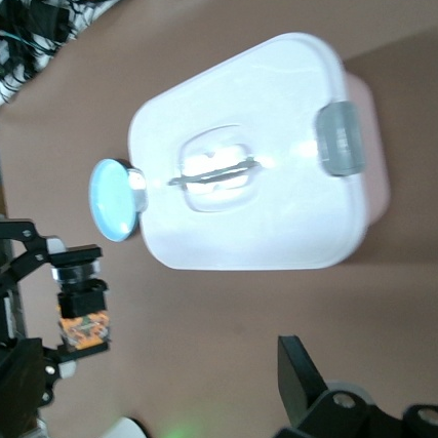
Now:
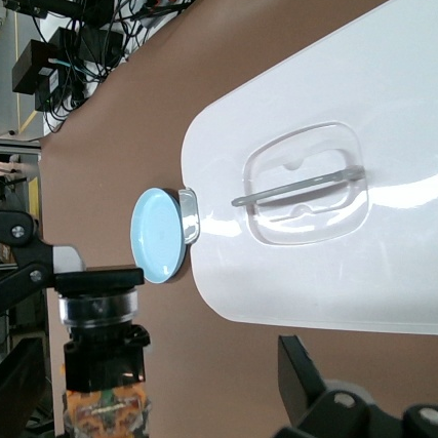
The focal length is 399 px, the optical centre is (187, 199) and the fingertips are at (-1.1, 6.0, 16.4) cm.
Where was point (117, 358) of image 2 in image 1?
[90, 299]
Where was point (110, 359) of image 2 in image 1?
[85, 299]
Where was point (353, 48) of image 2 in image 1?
[247, 72]
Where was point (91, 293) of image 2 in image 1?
[72, 264]
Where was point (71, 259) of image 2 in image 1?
[58, 245]
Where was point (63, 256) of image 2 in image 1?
[53, 244]
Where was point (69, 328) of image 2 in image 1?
[60, 284]
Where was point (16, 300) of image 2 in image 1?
[28, 271]
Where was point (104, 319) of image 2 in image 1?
[79, 278]
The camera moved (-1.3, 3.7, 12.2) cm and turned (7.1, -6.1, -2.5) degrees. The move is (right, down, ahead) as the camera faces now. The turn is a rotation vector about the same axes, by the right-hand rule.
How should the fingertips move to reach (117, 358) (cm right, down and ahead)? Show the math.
Same point in image 1: (90, 299)
Lens distortion: small, but the shift is too small to rely on once the turn is undone
Depth by eye ≈ 15.8 cm
Right of the camera = (x − centre x) × depth / focal length = (117 − 187) × 15.8 / 399 = -2.8 cm
Down from the camera = (y − centre y) × depth / focal length = (358 − 199) × 15.8 / 399 = 6.3 cm
Offset = (right, down, depth) − fingertips = (-2.8, 6.3, 15.8) − (-1.1, 6.0, 16.4) = (-1.7, 0.3, -0.6) cm
Between the fingers? yes
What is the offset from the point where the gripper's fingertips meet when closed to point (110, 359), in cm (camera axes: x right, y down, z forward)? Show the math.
Same point in image 1: (85, 299)
Lens distortion: small, but the shift is too small to rely on once the turn is undone
Depth by eye ≈ 15.7 cm
Right of the camera = (x − centre x) × depth / focal length = (110 − 187) × 15.7 / 399 = -3.0 cm
Down from the camera = (y − centre y) × depth / focal length = (359 − 199) × 15.7 / 399 = 6.3 cm
Offset = (right, down, depth) − fingertips = (-3.0, 6.3, 15.7) − (-1.1, 6.0, 16.4) = (-1.9, 0.3, -0.7) cm
Between the fingers? yes
